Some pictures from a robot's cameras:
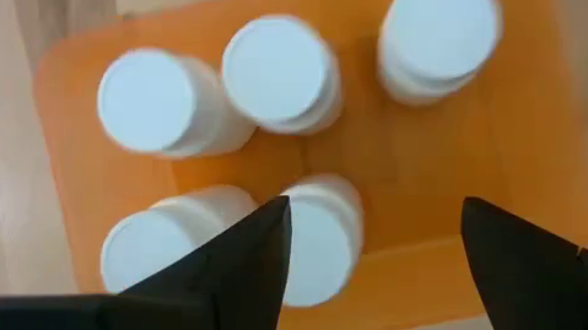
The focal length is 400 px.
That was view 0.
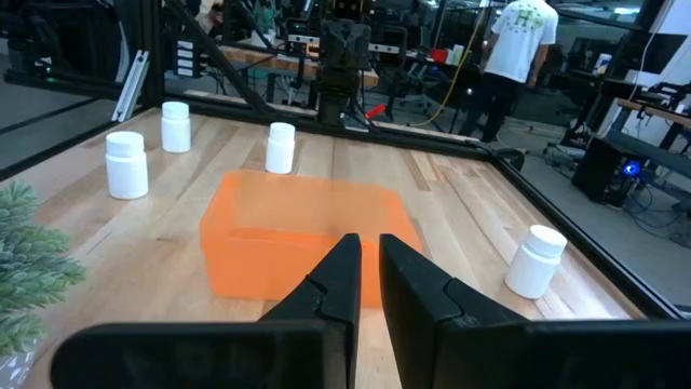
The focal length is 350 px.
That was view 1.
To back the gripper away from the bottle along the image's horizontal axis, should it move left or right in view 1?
right
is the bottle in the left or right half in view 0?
right
